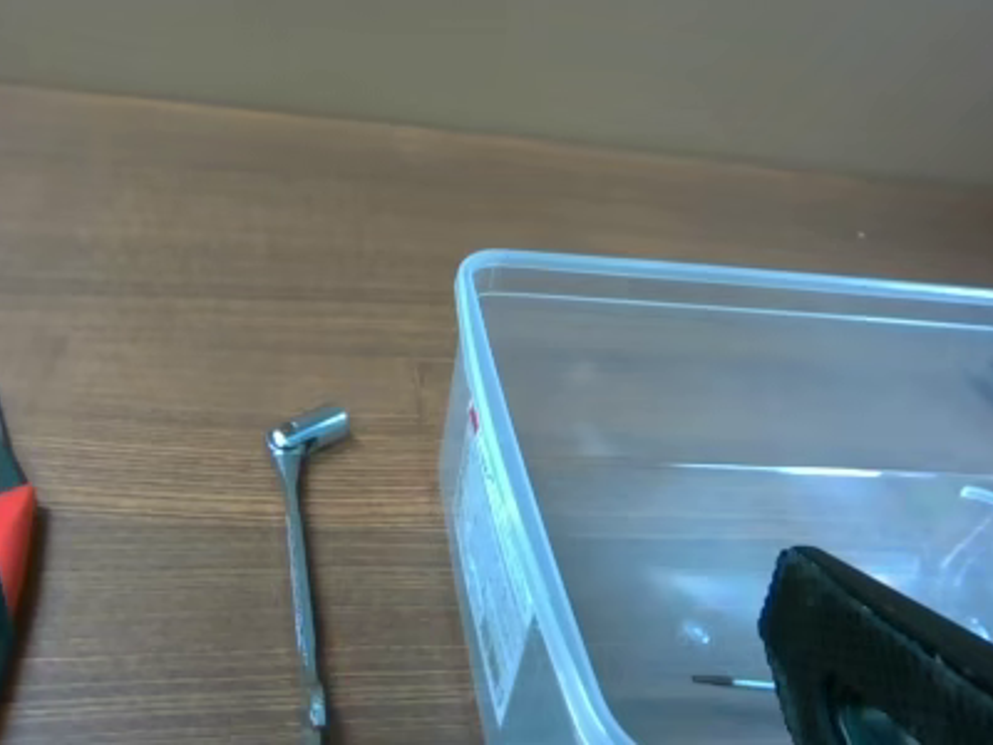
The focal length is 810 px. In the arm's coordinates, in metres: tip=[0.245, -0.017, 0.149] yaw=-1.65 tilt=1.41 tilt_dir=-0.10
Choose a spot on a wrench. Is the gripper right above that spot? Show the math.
Wrench: pixel (321, 425)
Going straight down, the gripper lands: below the picture
Gap right in the picture ≈ -0.006 m
Gap up in the picture ≈ 0.180 m
Picture right, in the arm's axes = (cos(yaw), sin(yaw)) = (cos(-1.65), sin(-1.65)) = (-0.079, -0.997)
Picture up, in the arm's axes = (-sin(yaw), cos(yaw)) = (0.997, -0.079)
Move = gap right × picture right + gap up × picture up = -0.006 × (-0.079, -0.997) + 0.180 × (0.997, -0.079) = (0.180, -0.008) m
New position = tip + move = (0.245, -0.017) + (0.180, -0.008) = (0.425, -0.025) m
Length of the move = √(0.180² + (-0.008)²) = 0.180 m
Lined up (within 0.02 m)? 0.180 ≥ 0.02, so no
